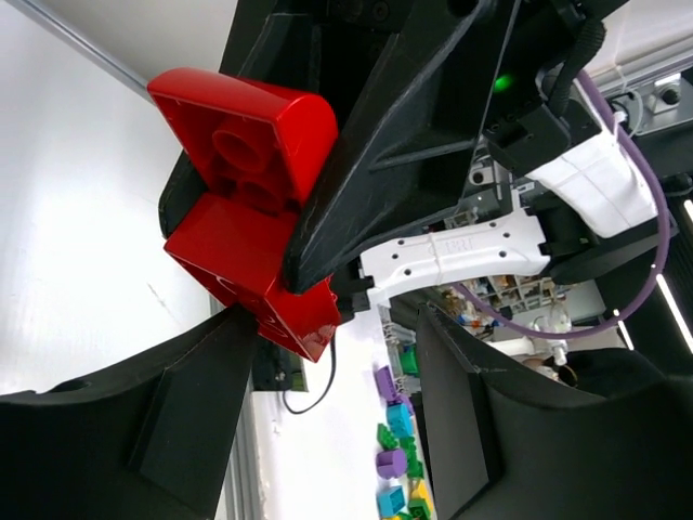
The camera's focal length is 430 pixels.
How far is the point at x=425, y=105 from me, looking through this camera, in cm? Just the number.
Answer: 12.6
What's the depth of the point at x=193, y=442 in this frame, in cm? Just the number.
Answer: 9.4
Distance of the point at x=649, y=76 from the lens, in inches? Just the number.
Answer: 26.1
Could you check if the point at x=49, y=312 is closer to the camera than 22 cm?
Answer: No
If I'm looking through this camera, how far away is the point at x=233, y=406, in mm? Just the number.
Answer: 124
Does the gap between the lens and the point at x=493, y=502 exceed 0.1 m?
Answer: No
